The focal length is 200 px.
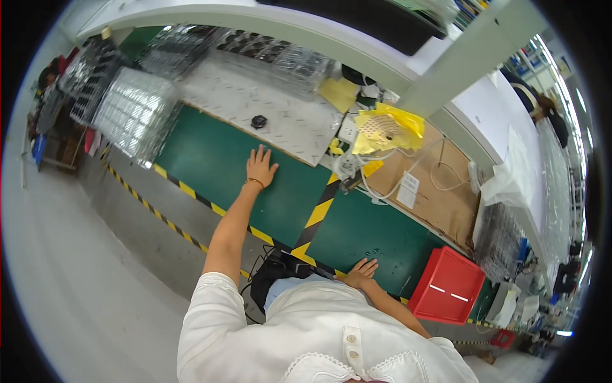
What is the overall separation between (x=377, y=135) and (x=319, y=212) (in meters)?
0.35

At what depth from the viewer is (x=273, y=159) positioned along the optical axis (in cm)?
63.3

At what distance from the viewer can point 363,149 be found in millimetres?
342

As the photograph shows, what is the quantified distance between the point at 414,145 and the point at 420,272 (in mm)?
593

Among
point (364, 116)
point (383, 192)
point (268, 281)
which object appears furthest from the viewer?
point (383, 192)

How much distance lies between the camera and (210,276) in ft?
0.82

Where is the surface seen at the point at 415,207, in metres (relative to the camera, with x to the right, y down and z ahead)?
(0.424, 0.040, 0.638)

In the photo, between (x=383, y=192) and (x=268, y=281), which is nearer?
(x=268, y=281)

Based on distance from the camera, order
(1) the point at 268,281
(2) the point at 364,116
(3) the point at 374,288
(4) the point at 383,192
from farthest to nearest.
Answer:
1. (4) the point at 383,192
2. (1) the point at 268,281
3. (3) the point at 374,288
4. (2) the point at 364,116

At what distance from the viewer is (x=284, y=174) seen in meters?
0.64

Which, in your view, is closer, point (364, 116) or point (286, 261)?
point (364, 116)

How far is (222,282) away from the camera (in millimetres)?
246

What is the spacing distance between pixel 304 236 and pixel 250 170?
264mm

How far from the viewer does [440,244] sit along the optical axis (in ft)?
2.13

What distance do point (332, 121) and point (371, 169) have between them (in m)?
0.21

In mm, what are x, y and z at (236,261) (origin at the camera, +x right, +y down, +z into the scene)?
(-119, 119, 335)

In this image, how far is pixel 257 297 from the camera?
0.55 m

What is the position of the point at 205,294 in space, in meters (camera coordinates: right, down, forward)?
(-0.126, 0.128, 0.213)

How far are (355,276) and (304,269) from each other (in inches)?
6.37

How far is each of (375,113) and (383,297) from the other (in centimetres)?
41.2

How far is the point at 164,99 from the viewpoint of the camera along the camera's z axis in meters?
0.50

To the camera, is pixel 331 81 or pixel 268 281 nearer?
pixel 268 281

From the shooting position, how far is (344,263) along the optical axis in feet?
2.05
